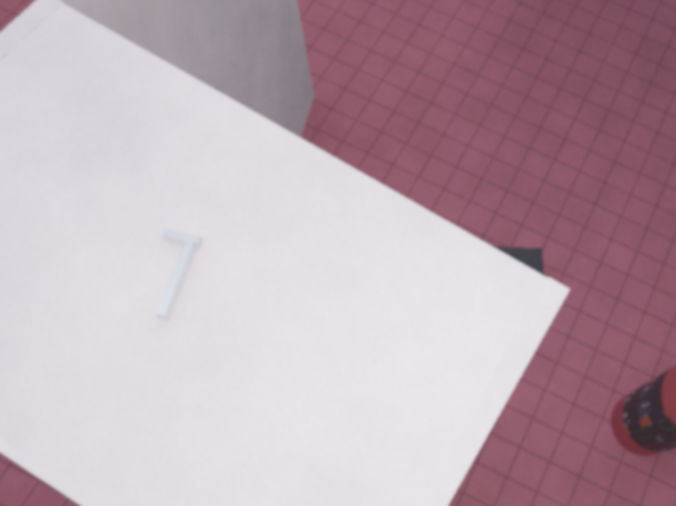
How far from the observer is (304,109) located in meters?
0.867

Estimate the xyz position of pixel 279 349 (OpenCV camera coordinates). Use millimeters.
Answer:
(-25, 43, 287)

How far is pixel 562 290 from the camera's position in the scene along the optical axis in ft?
0.940

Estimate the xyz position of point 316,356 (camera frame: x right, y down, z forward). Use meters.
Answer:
(-0.009, 0.046, 0.284)

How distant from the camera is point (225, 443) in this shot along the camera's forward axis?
0.891 ft

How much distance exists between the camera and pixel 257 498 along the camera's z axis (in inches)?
10.26

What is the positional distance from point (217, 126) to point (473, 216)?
52.7 centimetres

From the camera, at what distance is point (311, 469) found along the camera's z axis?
0.864ft

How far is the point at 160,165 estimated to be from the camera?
0.331 metres

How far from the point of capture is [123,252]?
0.313 m

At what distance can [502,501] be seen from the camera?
2.166ft

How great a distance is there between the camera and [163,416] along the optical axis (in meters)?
0.279

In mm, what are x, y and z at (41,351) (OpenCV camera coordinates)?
(-124, 44, 296)
